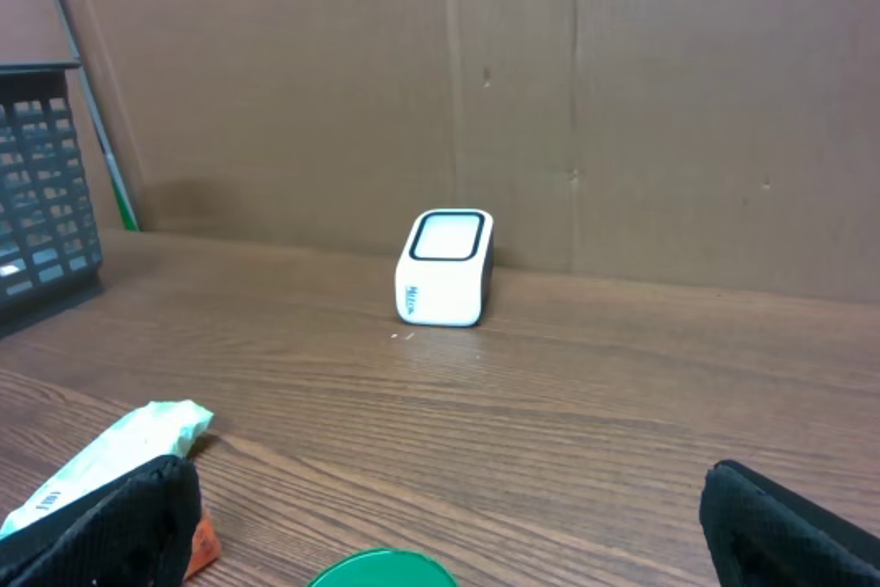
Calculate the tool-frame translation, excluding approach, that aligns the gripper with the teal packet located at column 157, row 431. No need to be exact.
Left by 210 mm, then down by 173 mm.
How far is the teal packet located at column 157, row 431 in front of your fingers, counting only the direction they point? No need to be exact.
224 mm.
